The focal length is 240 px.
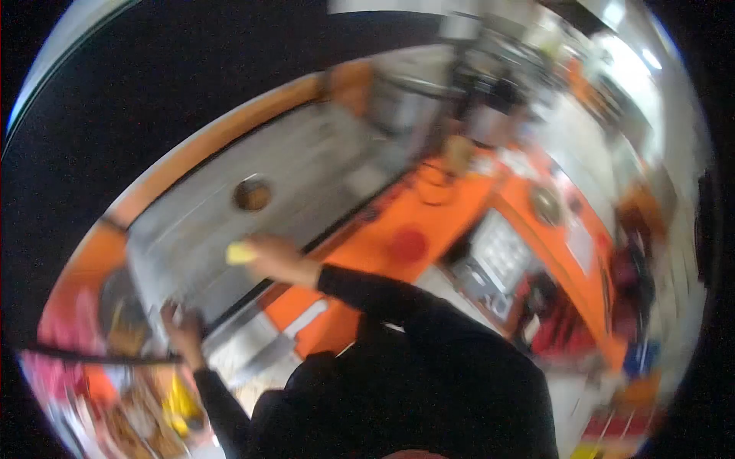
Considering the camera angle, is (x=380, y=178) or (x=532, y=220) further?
(x=532, y=220)

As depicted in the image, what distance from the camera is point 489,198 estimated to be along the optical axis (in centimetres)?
81.2

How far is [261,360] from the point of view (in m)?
0.512

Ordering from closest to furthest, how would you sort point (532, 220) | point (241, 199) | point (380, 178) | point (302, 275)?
point (302, 275) < point (241, 199) < point (380, 178) < point (532, 220)

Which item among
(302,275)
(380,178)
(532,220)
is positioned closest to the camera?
(302,275)

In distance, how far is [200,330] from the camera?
40.9cm

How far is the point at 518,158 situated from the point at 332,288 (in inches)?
41.36

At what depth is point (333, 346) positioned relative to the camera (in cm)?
56.2

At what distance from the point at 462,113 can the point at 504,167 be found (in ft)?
0.977

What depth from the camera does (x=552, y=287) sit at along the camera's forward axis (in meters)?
1.058

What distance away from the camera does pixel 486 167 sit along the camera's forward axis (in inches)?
32.41

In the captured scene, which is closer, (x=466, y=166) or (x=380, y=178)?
(x=380, y=178)

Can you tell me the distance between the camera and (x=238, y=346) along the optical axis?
51.0 centimetres

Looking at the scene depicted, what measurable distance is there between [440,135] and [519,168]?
459 mm

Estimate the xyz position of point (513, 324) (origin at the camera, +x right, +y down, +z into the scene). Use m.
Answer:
(1.209, 0.719, 1.355)

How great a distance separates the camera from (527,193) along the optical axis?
0.834 metres

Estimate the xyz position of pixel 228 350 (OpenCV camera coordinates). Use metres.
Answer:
(-0.330, 0.324, 0.500)

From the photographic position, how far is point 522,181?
0.842 metres

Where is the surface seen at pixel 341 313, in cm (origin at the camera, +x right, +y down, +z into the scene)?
(-2.9, 22.2, 58.8)

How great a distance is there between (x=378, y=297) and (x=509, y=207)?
75.7cm

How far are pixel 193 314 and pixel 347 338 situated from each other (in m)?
0.394

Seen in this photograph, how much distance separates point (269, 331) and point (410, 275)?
16.96 inches
